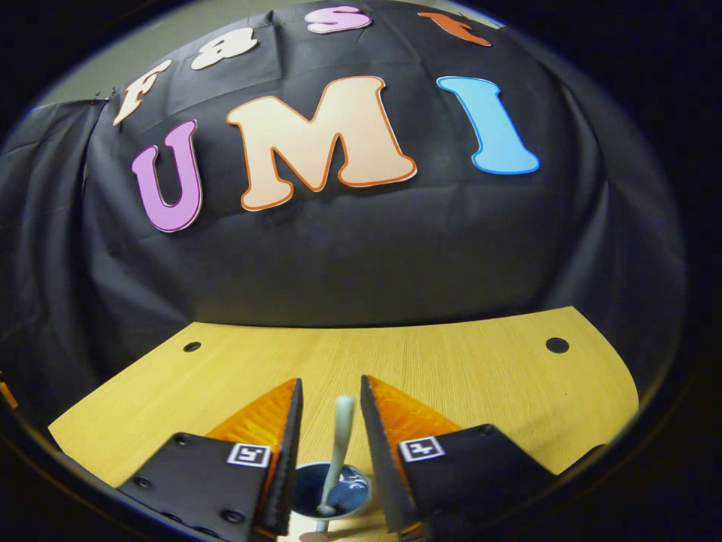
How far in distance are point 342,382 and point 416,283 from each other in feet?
0.904

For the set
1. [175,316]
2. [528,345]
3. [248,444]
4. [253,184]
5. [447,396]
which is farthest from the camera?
[175,316]

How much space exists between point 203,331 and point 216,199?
44.3cm

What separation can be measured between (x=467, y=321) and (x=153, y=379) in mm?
772

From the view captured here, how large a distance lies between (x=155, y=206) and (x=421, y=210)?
62.6cm

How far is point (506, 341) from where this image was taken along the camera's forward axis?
1.370 ft

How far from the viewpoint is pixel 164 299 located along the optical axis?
513 millimetres

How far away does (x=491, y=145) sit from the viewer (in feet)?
1.277

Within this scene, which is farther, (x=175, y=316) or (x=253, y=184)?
(x=175, y=316)

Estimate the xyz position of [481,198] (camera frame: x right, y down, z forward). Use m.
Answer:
(0.252, -0.167, 0.435)

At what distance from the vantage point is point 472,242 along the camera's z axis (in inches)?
18.53

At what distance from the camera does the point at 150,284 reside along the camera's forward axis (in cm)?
48.1

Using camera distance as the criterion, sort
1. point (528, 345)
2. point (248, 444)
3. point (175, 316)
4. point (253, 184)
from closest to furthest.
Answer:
point (248, 444) < point (528, 345) < point (253, 184) < point (175, 316)

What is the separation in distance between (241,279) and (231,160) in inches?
12.89

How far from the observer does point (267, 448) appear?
2.42 inches

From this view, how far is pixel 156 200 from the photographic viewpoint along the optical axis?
0.414m

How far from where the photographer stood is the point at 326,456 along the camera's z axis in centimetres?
22.5

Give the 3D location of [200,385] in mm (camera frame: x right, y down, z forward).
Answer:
(-318, 266, 362)

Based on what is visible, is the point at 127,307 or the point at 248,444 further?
the point at 127,307

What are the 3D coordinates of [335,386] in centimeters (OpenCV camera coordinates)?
(-3.9, 22.6, 37.5)

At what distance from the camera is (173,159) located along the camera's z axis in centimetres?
39.4

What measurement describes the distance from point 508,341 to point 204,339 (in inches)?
29.87

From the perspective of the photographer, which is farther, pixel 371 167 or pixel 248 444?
pixel 371 167
